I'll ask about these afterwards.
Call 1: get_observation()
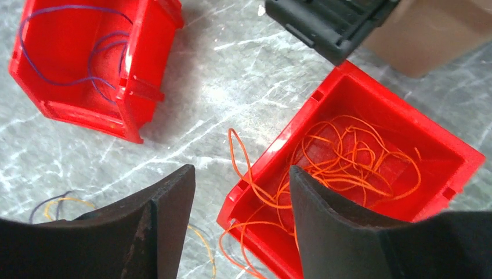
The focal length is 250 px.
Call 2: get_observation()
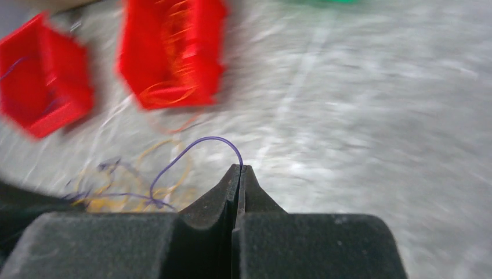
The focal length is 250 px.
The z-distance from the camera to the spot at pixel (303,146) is 29.2 centimetres.
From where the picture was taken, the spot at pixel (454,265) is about 22.1 centimetres away.
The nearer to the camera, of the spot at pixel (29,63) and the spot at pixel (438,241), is the spot at pixel (438,241).
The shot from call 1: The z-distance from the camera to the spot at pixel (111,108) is 30.4 centimetres.
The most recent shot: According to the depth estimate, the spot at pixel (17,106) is 42.3 centimetres from the camera.
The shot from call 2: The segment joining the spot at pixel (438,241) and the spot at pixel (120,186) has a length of 40.8 centimetres.
